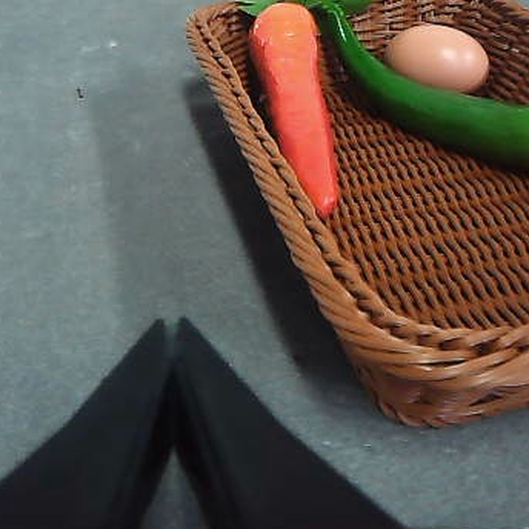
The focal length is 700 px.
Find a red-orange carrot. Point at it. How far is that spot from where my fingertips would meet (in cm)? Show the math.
Where the fingertips would meet: at (178, 337), depth ≈ 12.3 cm
Red-orange carrot: at (296, 100), depth ≈ 35.7 cm
Ahead = object depth - fingertip depth = 35.7 - 12.3 = 23.4 cm
Right of the fingertips ≈ 6.2 cm
Down from the fingertips ≈ -6.5 cm
Distance = √(ahead² + right² + down²) = √(23.4² + 6.2² + (-6.5)²) = 25.1 cm
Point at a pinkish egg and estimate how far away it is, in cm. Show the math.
Location: (437, 56)
Edge pixels: (389, 41), (487, 71)
Size in the image = √((487 - 389)² + (71 - 41)²) = 102 px
Physical size ≈ 5.9 cm
Distance from the camera = focal length · physical size / size in the image = 700 · 5.9 / 102 = 40.5 cm
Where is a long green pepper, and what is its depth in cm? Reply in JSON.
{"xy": [454, 116], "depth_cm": 36.8}
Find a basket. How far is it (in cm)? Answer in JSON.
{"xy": [469, 355], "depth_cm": 19.2}
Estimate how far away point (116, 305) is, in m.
0.31
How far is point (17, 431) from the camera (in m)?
0.26
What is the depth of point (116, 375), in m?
0.10
